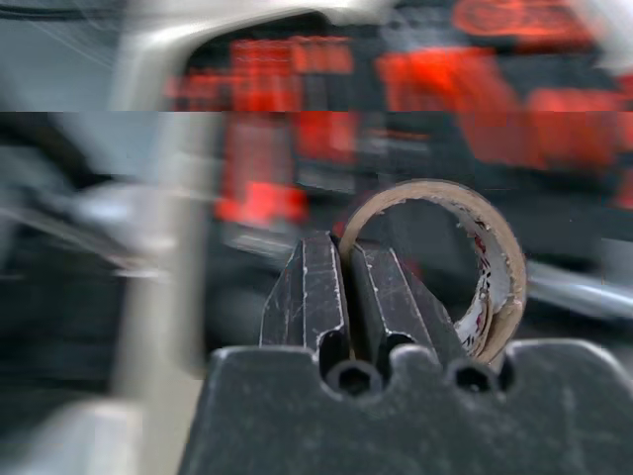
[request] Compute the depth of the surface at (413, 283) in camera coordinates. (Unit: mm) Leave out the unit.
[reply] 71
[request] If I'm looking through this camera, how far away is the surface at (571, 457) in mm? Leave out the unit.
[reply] 40
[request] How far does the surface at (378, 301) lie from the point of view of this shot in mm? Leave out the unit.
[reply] 65
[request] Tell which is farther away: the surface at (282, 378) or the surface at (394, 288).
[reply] surface at (394, 288)
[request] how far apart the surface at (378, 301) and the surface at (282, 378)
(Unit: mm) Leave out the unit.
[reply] 24
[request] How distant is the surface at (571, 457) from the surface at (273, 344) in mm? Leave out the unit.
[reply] 40
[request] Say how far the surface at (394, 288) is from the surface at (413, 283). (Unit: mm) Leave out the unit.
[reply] 5
